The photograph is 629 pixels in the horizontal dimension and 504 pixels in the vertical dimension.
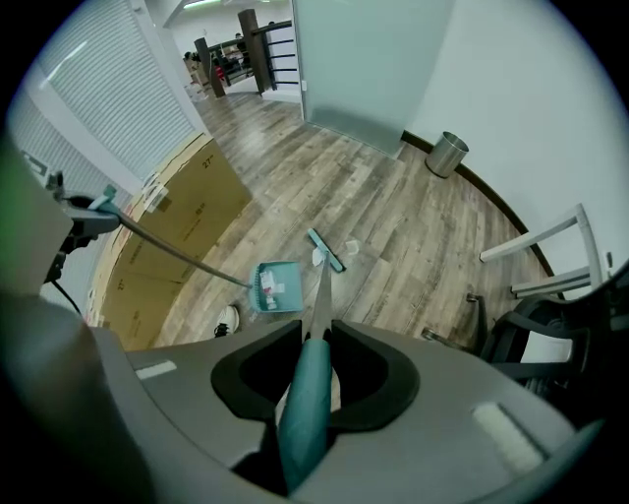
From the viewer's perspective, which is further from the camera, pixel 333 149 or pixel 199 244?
pixel 333 149

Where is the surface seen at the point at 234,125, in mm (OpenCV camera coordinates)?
(-936, -1384, 1258)

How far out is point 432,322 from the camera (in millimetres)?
620

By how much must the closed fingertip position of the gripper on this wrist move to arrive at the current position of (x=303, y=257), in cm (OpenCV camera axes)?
(-6.5, -0.5, 64.8)

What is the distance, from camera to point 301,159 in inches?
38.84

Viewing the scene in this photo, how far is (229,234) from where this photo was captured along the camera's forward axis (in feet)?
2.668

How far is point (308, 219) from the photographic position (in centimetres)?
82.5

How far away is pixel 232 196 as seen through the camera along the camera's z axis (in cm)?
73.5

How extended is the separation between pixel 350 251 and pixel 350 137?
39.81 inches

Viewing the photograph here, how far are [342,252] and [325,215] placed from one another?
23.8 centimetres

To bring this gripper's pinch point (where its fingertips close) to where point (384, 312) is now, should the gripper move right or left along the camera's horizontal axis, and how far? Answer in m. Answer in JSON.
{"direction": "right", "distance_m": 0.337}

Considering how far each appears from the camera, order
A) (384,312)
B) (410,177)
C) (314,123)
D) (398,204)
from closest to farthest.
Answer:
1. (384,312)
2. (398,204)
3. (410,177)
4. (314,123)

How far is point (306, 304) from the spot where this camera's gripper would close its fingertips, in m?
0.616

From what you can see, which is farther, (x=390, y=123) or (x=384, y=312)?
(x=390, y=123)

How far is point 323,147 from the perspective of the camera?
102.9 cm

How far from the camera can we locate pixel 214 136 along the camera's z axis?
48.10 inches

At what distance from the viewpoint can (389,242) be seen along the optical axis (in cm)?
76.6

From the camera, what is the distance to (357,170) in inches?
36.85

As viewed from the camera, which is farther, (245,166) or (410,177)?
(245,166)

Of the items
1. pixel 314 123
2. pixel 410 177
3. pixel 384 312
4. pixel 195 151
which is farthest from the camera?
pixel 314 123

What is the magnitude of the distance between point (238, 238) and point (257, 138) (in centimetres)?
100.2

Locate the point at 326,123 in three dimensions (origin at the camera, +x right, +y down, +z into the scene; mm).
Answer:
(84, -1105, 1087)

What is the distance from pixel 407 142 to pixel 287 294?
1.569m

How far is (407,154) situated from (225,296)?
5.429 ft

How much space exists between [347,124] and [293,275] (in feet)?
4.039

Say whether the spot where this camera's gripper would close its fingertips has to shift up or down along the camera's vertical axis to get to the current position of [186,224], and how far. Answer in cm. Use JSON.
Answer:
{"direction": "up", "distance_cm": 16.3}

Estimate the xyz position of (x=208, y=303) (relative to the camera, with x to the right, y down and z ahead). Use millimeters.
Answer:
(-601, 309, 686)
